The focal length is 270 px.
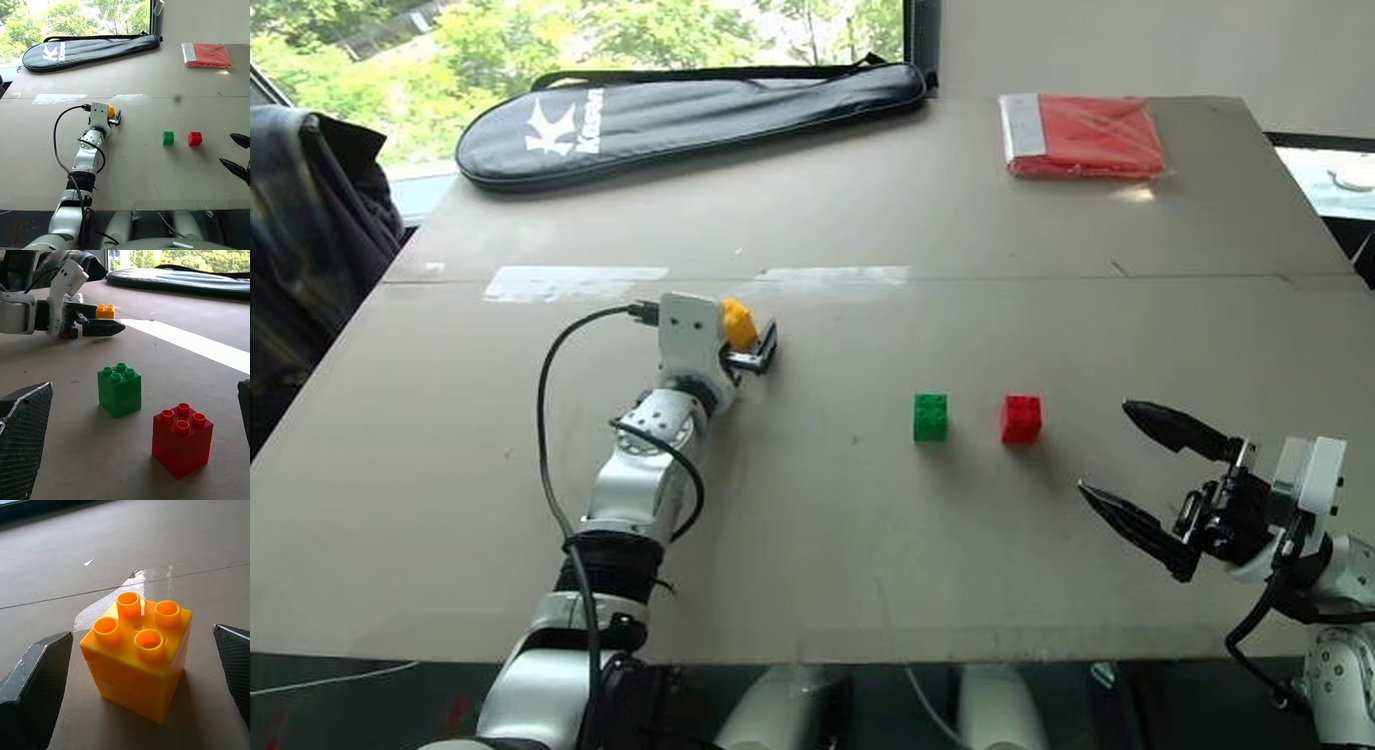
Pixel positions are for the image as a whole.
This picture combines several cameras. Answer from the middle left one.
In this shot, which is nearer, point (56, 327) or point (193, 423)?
point (193, 423)

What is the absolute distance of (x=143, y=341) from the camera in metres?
0.417

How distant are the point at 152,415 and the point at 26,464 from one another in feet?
0.618

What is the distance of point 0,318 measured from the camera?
0.369 meters

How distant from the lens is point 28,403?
81mm

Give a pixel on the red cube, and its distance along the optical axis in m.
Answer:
(181, 438), 0.180 m

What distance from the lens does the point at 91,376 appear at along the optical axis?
1.058ft

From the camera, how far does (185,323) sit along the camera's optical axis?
0.495 metres

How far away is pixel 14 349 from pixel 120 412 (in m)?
0.220

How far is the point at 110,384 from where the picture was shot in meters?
0.245

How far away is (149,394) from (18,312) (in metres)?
0.226

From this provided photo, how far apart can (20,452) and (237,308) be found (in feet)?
1.955

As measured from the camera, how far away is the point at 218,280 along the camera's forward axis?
0.732 meters

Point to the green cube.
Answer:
(119, 390)

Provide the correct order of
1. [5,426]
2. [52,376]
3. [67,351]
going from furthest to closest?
[67,351] > [52,376] > [5,426]

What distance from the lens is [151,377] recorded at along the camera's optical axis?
12.58 inches

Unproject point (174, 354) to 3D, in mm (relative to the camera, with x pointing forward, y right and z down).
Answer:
(376, 68, -29)

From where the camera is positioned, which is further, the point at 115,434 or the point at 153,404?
the point at 153,404

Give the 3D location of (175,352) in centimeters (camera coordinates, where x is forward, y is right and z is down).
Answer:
(38.1, 7.1, -3.1)
